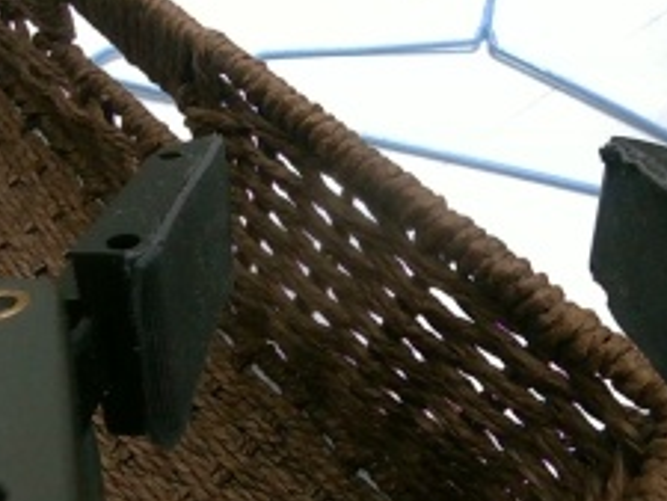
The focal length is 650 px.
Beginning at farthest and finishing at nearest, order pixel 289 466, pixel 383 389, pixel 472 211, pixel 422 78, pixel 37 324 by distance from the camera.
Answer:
pixel 422 78 > pixel 472 211 > pixel 289 466 > pixel 383 389 > pixel 37 324

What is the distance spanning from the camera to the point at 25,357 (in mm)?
68

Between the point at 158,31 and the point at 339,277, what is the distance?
3.31 inches

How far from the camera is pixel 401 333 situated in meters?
0.160

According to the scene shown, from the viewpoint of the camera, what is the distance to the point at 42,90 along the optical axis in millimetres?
254

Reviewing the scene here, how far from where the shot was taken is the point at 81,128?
24.8 centimetres

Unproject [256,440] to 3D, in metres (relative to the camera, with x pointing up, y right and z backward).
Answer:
(-0.063, -0.025, -0.217)

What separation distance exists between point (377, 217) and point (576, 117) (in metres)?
0.244

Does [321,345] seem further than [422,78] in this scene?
No

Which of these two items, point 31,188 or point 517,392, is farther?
point 31,188

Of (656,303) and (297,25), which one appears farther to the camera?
(297,25)

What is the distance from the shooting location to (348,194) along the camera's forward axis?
153 millimetres

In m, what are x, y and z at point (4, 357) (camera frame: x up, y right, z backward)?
(-0.011, -0.034, -0.068)

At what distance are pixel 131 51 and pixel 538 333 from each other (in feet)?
0.474

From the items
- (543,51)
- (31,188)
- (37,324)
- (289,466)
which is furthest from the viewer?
(543,51)

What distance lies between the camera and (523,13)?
406 mm

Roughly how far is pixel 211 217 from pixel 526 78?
0.306 metres

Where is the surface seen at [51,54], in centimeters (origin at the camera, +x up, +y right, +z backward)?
(7.3, -10.4, -24.3)

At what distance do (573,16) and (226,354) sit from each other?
32.5 cm

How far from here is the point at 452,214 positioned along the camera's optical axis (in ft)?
0.437

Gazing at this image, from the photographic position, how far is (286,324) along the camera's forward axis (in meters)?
0.199

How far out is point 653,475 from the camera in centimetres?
10.0

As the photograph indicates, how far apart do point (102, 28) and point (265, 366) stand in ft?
0.404
